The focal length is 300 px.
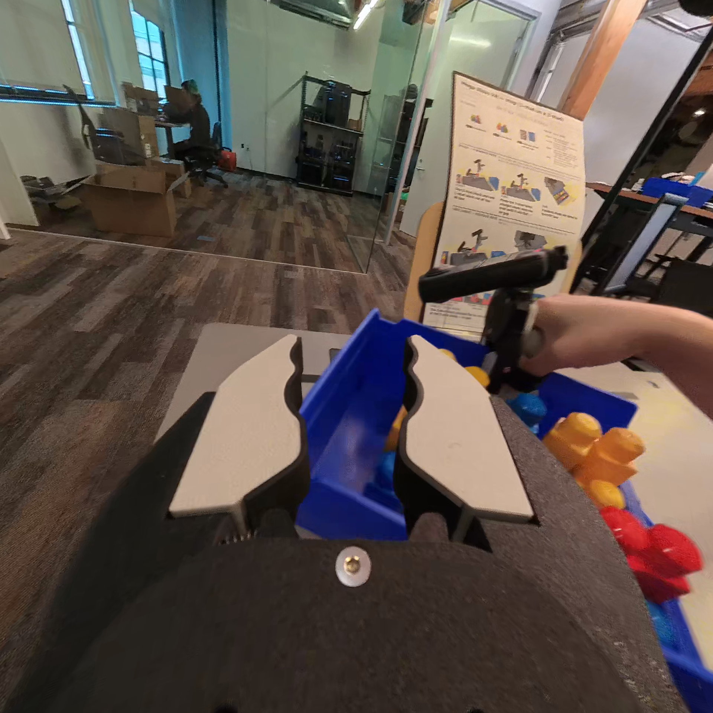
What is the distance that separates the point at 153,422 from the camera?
124.3cm

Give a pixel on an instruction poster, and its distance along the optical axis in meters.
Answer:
(513, 185), 0.529 meters

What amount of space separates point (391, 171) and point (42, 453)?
15.581 ft

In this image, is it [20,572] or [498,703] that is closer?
[498,703]

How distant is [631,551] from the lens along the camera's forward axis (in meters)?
0.188

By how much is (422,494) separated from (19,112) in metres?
4.472

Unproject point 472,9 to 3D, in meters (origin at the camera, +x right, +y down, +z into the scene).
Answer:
(1.169, -3.489, 3.005)

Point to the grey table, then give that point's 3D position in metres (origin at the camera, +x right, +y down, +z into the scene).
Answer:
[247,339], at (-0.236, -0.036, 0.645)

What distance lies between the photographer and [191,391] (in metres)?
0.503

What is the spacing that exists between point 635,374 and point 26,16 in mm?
5352

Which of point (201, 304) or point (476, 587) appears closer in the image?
point (476, 587)

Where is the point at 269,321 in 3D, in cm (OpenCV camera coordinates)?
(-58.9, -24.0, 202.4)

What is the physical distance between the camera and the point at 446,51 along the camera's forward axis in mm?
3573

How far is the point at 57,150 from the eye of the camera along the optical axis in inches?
117.92

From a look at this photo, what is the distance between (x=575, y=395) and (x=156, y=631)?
1.252 feet

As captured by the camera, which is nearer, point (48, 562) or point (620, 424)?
point (620, 424)

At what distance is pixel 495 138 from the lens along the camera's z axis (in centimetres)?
52.0

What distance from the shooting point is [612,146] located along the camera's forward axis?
435.3 cm

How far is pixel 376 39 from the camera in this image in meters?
4.740
